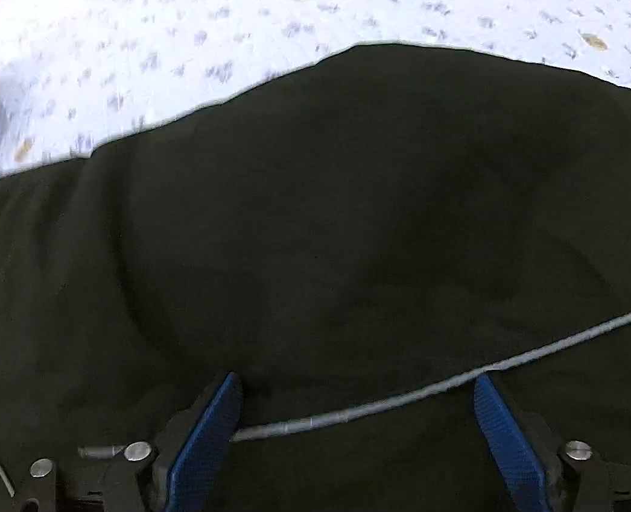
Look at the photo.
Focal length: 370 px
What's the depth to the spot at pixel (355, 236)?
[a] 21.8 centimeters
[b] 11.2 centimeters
b
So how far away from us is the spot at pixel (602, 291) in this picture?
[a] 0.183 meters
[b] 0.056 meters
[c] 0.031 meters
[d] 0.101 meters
d
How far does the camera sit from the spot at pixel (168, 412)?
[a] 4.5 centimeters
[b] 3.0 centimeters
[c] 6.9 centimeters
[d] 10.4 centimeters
d
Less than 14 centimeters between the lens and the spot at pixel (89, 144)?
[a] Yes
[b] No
b
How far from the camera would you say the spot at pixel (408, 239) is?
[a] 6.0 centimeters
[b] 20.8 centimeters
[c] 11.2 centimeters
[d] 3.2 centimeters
c
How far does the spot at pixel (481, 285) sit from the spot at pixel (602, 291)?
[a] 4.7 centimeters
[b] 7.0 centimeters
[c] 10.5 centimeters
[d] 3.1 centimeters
a
